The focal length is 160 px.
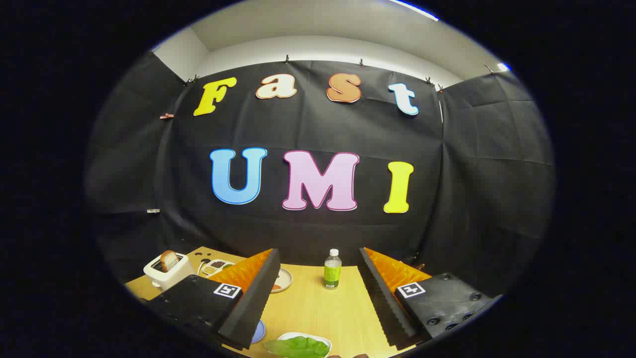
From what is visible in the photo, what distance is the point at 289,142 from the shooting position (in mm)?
715

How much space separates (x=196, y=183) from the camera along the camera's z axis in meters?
0.70

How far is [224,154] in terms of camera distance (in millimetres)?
704

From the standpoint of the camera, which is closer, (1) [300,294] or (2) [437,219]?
(1) [300,294]

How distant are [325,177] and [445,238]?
0.79 metres

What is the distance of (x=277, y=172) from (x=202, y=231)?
608 millimetres

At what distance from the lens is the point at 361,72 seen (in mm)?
721

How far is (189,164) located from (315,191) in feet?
2.47

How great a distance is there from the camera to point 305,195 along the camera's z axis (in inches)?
28.39

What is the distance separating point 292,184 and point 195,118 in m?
0.81

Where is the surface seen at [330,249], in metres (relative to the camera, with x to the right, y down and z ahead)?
(0.037, 0.352, 0.730)

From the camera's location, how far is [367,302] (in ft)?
1.32

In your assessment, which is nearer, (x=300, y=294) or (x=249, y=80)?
(x=300, y=294)

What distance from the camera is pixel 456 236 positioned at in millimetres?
621

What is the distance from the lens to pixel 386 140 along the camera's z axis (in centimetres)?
73.5

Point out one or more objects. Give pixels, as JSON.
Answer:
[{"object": "table", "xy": [318, 308]}]

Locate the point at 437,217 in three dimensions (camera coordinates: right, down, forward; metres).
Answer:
(0.655, 0.205, 0.745)

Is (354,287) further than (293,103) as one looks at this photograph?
No
